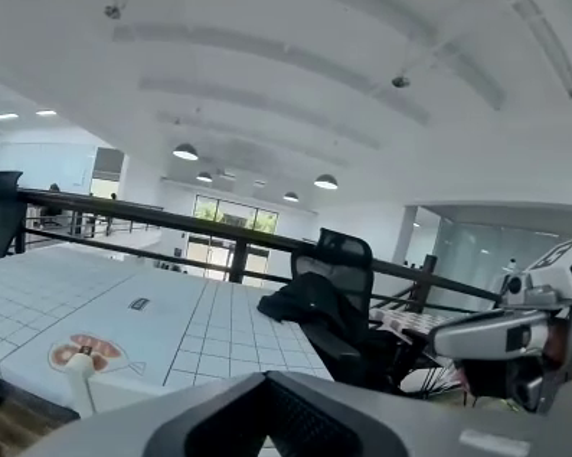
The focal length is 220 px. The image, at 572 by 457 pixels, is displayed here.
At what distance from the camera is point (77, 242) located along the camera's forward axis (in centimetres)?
91.2

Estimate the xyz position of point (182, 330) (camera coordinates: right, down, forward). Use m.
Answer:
(-0.267, 0.259, 0.479)

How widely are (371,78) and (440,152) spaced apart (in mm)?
2263

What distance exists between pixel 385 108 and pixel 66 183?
7.029 m

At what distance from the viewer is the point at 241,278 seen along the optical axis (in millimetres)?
1149

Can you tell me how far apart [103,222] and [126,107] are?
104.14 inches

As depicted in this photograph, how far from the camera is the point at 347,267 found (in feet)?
3.943

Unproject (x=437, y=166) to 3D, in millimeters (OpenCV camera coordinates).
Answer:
(3359, -1473, 4480)

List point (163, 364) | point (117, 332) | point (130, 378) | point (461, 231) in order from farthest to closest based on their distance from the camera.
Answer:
point (461, 231)
point (117, 332)
point (163, 364)
point (130, 378)

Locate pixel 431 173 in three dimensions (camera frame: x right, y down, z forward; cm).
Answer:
(328.7, -132.8, 460.9)

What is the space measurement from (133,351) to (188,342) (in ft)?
0.435

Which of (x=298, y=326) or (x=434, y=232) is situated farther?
(x=434, y=232)

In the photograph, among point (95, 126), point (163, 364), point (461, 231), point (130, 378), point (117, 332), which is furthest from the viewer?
point (461, 231)

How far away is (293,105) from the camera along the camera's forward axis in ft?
13.669

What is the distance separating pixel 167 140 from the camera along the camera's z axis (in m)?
5.028

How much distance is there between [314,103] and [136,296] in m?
4.404

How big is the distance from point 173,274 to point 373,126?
4606 millimetres

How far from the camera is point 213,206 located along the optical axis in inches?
231.86

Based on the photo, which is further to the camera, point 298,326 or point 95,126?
point 95,126

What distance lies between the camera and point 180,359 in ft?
1.208

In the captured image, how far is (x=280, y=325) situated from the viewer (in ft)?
2.246

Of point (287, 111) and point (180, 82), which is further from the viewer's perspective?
point (287, 111)

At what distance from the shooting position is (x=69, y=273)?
0.567 m
